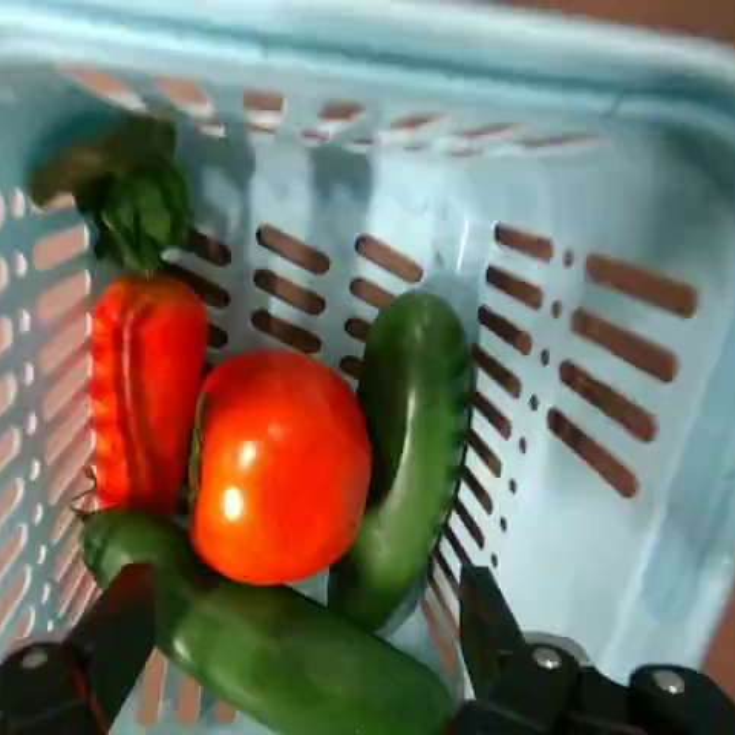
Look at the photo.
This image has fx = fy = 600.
Of the basket at pixel (608, 192) and the tomato at pixel (285, 452), which do my fingertips lie closer to? Answer in a sentence.
Relative to the fingertips, the closer of the basket at pixel (608, 192) and the tomato at pixel (285, 452) is the tomato.
